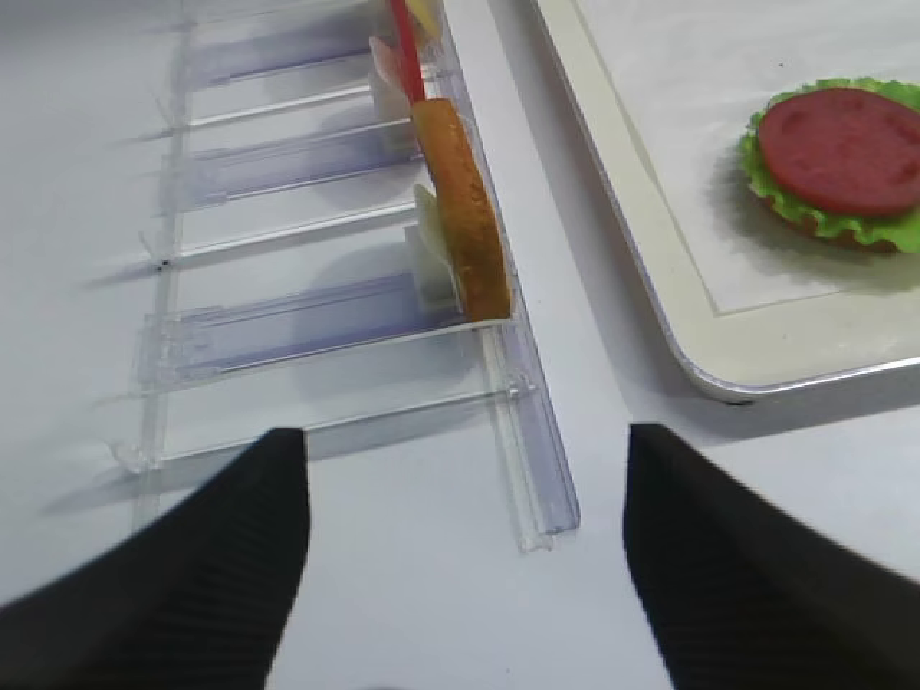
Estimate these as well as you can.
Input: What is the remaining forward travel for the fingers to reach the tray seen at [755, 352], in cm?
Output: 17.7cm ahead.
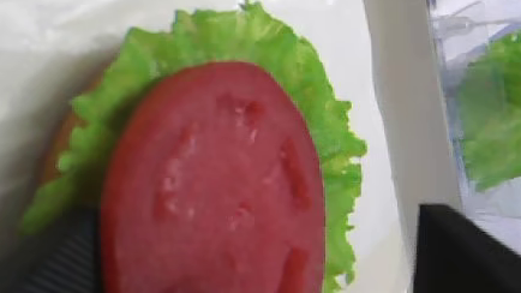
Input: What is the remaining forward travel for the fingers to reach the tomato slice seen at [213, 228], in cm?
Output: 1.8cm ahead.
